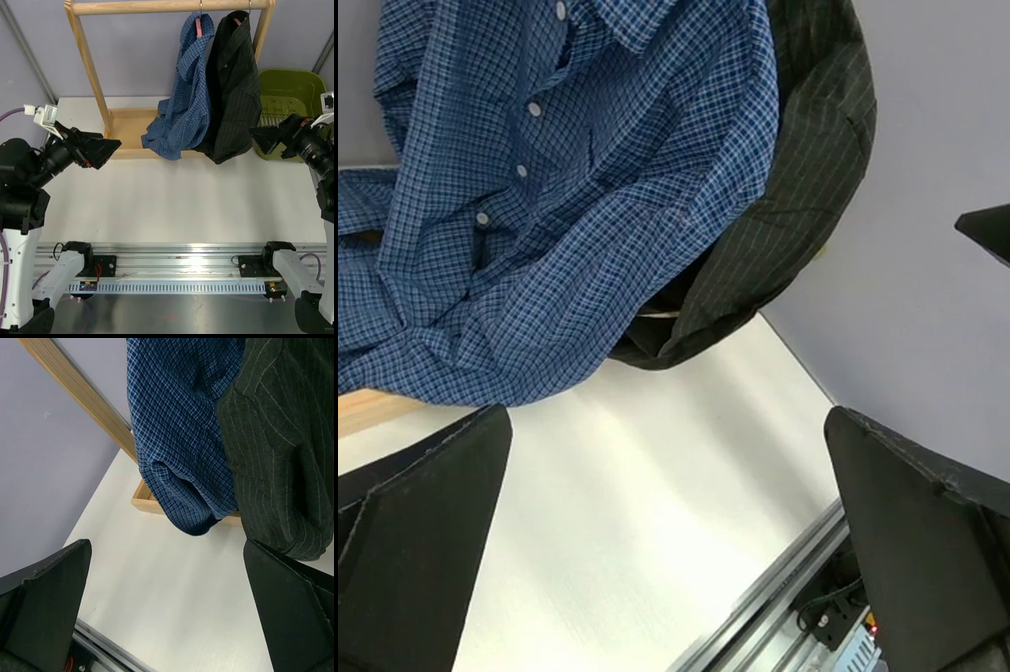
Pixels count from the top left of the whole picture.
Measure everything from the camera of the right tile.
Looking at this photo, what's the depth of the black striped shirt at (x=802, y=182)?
Roughly 47.1 cm.
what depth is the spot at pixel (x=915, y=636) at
Roughly 9.4 cm.
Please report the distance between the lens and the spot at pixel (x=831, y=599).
Roughly 63.8 cm.
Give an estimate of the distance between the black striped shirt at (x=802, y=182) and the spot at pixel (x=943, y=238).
Roughly 44.7 cm.
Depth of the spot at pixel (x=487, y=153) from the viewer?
Roughly 55.2 cm.
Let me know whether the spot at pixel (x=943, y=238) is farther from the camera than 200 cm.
No.
